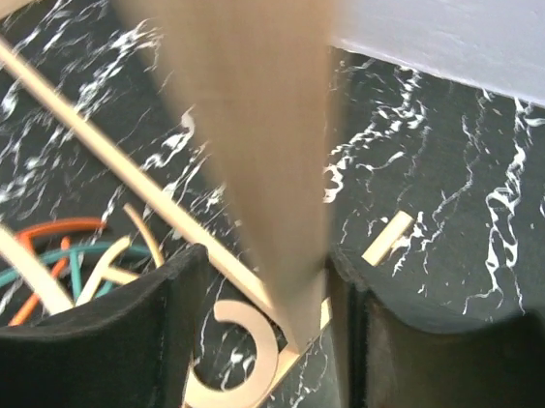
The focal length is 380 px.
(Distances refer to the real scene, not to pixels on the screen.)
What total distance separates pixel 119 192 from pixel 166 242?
0.08 m

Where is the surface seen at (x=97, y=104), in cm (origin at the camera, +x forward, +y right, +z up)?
(44.6, -20.2, 11.4)

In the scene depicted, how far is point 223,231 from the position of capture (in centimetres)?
35.6

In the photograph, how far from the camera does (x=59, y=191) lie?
0.39 metres

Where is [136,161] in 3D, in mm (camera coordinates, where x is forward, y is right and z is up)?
(403, -142, 44)

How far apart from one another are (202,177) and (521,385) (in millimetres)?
364

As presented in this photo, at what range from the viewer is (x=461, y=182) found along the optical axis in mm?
359

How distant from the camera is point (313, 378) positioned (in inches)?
11.48

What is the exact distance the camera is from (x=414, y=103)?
40.7cm

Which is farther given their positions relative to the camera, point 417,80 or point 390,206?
point 417,80

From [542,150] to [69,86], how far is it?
1.738ft

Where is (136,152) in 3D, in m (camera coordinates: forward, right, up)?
(0.409, -0.143, 0.055)

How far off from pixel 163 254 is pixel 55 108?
0.719ft

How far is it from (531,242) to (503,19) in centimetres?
21.3

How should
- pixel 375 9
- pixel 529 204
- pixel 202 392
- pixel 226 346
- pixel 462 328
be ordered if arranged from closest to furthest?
pixel 462 328 < pixel 202 392 < pixel 226 346 < pixel 529 204 < pixel 375 9

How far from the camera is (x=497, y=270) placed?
1.039 feet

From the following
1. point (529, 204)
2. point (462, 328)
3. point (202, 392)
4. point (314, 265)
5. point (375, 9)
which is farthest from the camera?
point (375, 9)

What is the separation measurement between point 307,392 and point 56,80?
1.478 feet

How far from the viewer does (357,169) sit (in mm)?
375

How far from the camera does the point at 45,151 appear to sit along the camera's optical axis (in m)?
0.42

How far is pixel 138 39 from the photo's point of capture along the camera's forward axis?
0.49 m

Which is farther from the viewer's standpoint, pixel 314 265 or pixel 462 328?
pixel 314 265

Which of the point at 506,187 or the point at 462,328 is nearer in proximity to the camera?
the point at 462,328
